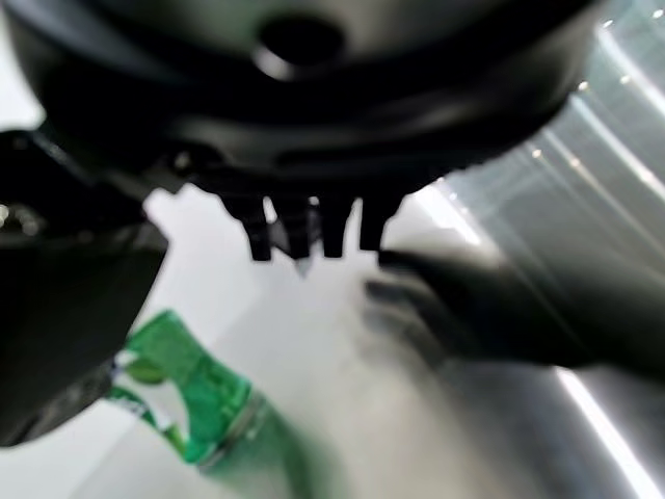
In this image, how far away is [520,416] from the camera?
0.077 m

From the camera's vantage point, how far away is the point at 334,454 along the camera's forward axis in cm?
10.1

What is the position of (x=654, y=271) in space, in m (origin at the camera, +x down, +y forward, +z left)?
(0.004, 0.113, -0.117)

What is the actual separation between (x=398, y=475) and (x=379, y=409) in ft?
0.077

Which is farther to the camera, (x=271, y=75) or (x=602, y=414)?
(x=602, y=414)

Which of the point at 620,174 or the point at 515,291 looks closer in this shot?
the point at 515,291

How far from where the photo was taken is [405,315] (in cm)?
19.1

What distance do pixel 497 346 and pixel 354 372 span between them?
0.177 feet

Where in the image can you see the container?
[198,406]

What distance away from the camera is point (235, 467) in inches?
5.64

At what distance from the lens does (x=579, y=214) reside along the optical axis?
0.151 meters

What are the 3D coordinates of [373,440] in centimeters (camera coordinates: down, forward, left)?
(5.4, 9.4, -1.3)

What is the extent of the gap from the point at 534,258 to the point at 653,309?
0.146 feet

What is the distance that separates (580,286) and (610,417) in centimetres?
5.5

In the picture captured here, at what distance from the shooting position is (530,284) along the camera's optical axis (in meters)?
0.119

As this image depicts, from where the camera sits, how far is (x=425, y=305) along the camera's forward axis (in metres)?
0.190

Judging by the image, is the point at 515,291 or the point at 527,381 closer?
the point at 527,381

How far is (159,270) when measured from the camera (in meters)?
0.071
